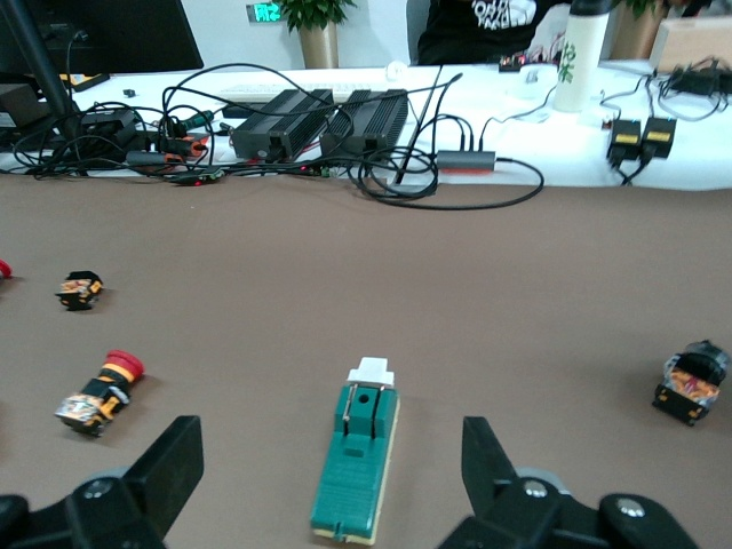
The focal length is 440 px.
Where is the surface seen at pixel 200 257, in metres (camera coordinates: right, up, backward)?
(-0.232, 0.030, -0.609)

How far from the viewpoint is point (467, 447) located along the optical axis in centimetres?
14.3

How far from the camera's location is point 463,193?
2.211 ft

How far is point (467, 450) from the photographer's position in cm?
14.3

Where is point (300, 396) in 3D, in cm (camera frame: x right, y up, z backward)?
(-6.5, -11.0, -41.9)

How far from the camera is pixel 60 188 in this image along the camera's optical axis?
2.704 ft

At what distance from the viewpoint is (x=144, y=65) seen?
85.3 cm

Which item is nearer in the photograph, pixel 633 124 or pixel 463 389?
pixel 463 389

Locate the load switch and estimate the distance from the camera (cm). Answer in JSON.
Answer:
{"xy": [357, 467], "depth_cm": 32.7}

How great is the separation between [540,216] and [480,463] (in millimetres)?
546

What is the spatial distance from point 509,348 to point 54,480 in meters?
0.426

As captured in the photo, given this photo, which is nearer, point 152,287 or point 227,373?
point 227,373

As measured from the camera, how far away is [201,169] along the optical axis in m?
0.788

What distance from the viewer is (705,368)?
1.182 ft

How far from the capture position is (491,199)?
0.655m

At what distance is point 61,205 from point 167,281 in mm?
365

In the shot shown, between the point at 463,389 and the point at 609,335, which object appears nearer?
the point at 463,389

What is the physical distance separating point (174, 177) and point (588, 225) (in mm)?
678
